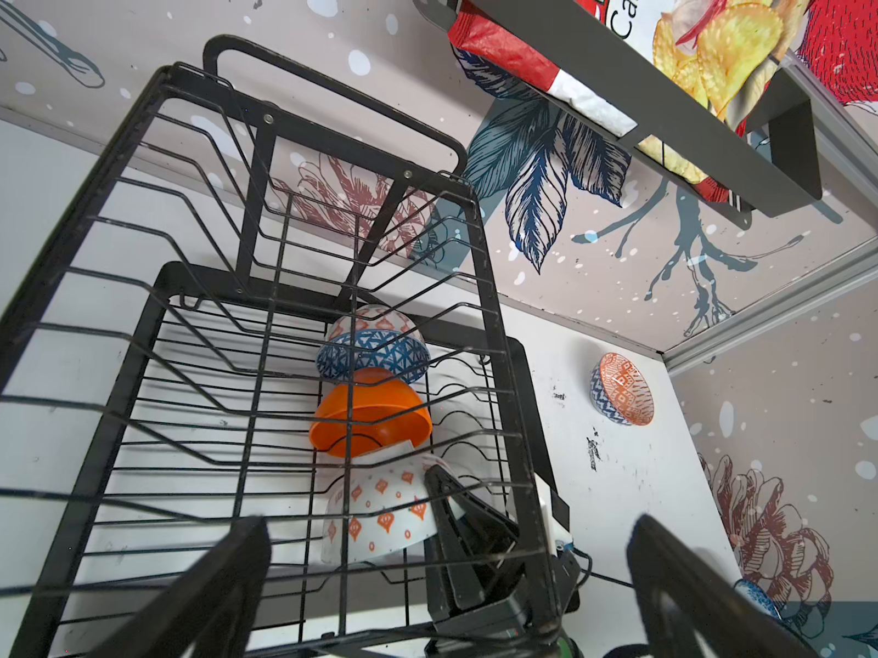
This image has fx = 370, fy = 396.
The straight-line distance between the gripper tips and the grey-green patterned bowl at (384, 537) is 17.1 cm.
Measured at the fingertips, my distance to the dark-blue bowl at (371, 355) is 27.3 cm.
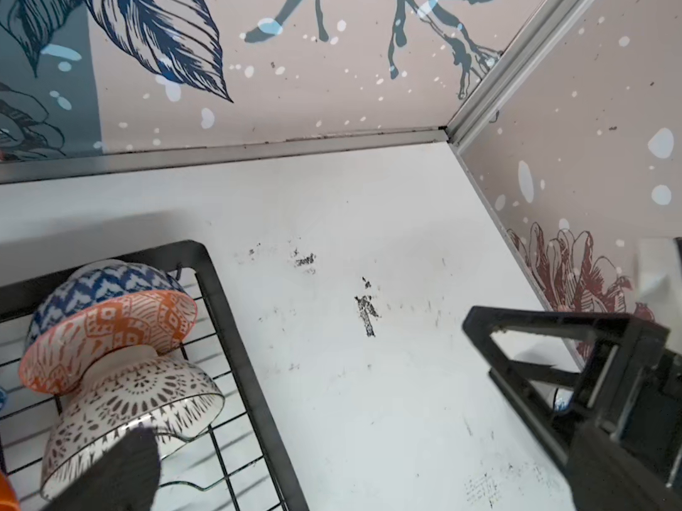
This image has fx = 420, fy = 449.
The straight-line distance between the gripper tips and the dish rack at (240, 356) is 28.5 cm.
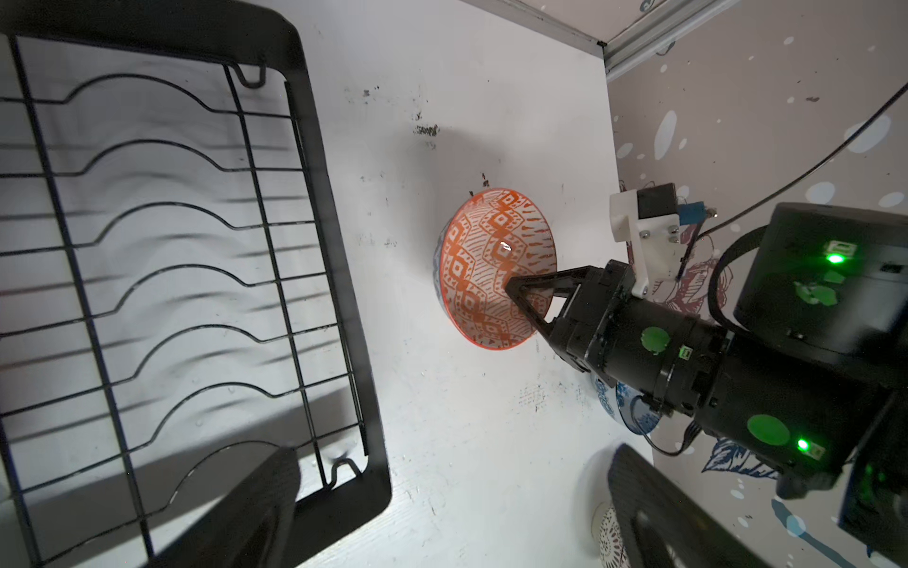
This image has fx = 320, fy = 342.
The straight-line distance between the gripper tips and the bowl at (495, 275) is 20.5 cm.
